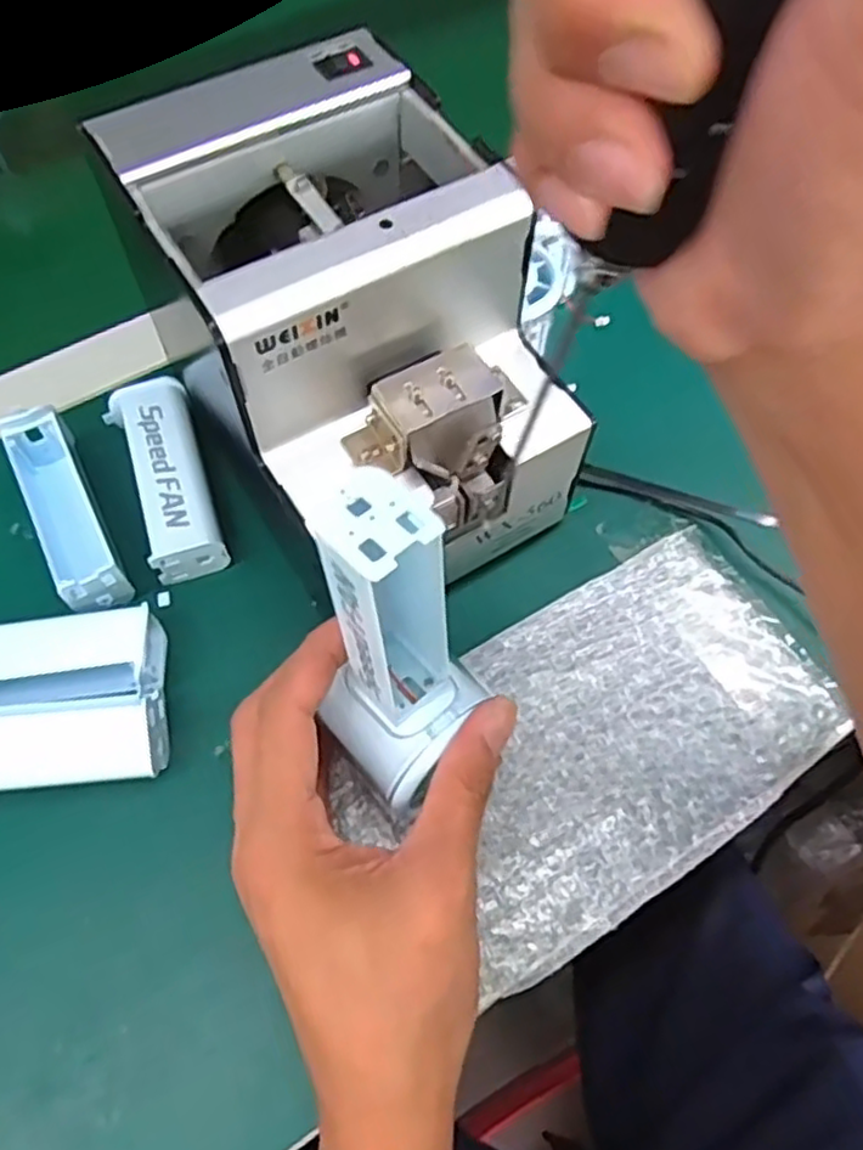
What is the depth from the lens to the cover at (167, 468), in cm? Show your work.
Opposite edges: (137, 383), (191, 581)
Physical size across the line of sight ≈ 9.9 cm
Size in pixels = sqrt((191 - 137)^2 + (581 - 383)^2) = 205 px
Focal length ≈ 780 px
Distance from the camera = focal length * physical size / size in pixels = 780 * 9.9 / 205 = 37.7 cm
